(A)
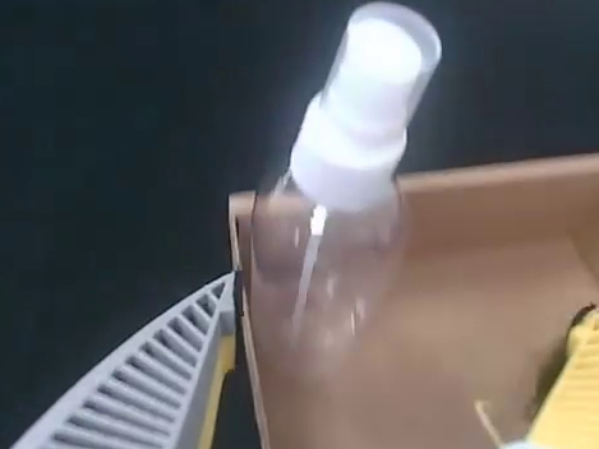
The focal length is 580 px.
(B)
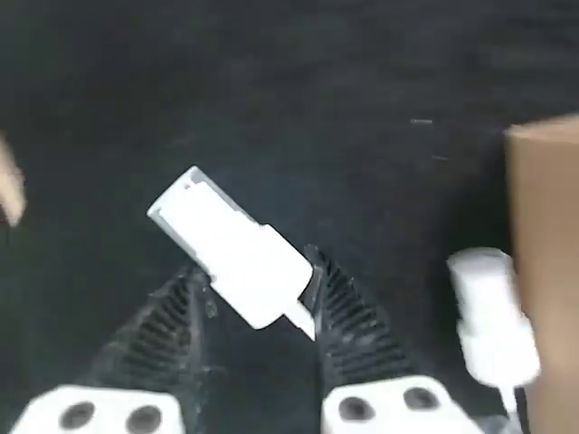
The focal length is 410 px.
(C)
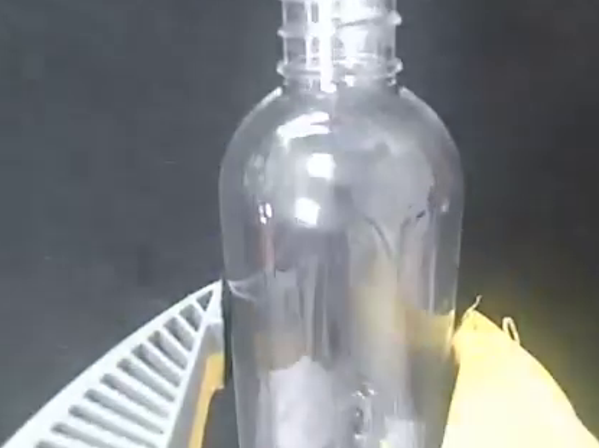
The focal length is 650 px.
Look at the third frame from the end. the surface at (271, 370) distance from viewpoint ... 22.1 cm.
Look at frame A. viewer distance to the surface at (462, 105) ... 30.9 cm.
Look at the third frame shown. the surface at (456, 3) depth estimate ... 17.8 cm.
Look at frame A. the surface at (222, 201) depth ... 26.3 cm.
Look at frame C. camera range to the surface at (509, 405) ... 9.8 cm.
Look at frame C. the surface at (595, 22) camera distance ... 17.5 cm.
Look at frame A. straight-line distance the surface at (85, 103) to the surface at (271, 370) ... 16.5 cm.
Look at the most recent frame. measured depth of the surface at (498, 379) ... 10.5 cm.
